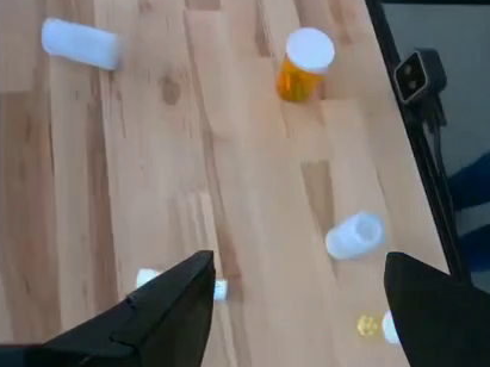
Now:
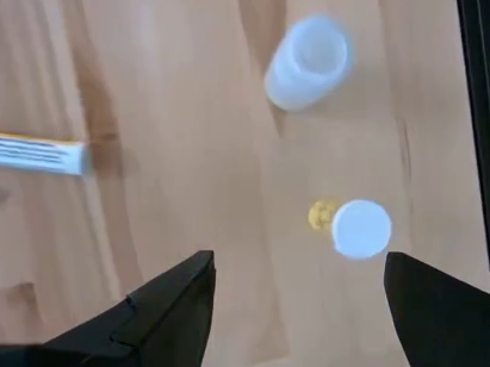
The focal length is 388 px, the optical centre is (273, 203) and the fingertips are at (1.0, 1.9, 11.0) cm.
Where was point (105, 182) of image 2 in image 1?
[233, 305]
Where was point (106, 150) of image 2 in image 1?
[234, 285]
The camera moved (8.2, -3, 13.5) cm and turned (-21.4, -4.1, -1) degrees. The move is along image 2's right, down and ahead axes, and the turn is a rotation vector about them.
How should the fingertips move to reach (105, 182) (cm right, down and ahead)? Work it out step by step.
Same point in image 1: (233, 305)
Lens distortion: small
Without the rotation = (233, 305) rotated by (21.4, 4.1, 1) degrees = (261, 157)
Disparity in x = 261 - 105 = 156 px
Pixels from centre = 261 - 273 = -12 px
Depth = (focal length * move right - pixels from centre * move ahead) / disparity = (388 * 8.2 - (-12) * 13.5) / 156 = (3181.6 - (-162)) / 156 = 3343.6 / 156 = 21.4 cm
Right of the camera = (x - centre x) * depth / focal length = (105 - 273) * 21.4 / 388 = -9.3 cm
Down from the camera = (y - centre y) * depth / focal length = (182 - 203) * 21.4 / 388 = -1.2 cm
Offset = (right, down, depth) - fingertips = (-9.3, -1.2, 21.4) - (1.0, 1.9, 11.0) = (-10.3, -3.1, 10.4) cm
Would the fingertips close on that exact spot? no
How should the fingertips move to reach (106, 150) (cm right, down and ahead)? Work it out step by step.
Same point in image 1: (234, 285)
Lens distortion: small
Without the rotation = (234, 285) rotated by (21.4, 4.1, 1) degrees = (262, 138)
Disparity in x = 262 - 106 = 156 px
Pixels from centre = 262 - 273 = -11 px
Depth = (focal length * move right - pixels from centre * move ahead) / disparity = (388 * 8.2 - (-11) * 13.5) / 156 = (3181.6 - (-148.5)) / 156 = 3330.1 / 156 = 21.3 cm
Right of the camera = (x - centre x) * depth / focal length = (106 - 273) * 21.3 / 388 = -9.2 cm
Down from the camera = (y - centre y) * depth / focal length = (150 - 203) * 21.3 / 388 = -2.9 cm
Offset = (right, down, depth) - fingertips = (-9.2, -2.9, 21.3) - (1.0, 1.9, 11.0) = (-10.2, -4.8, 10.3) cm
Would the fingertips close on that exact spot? no
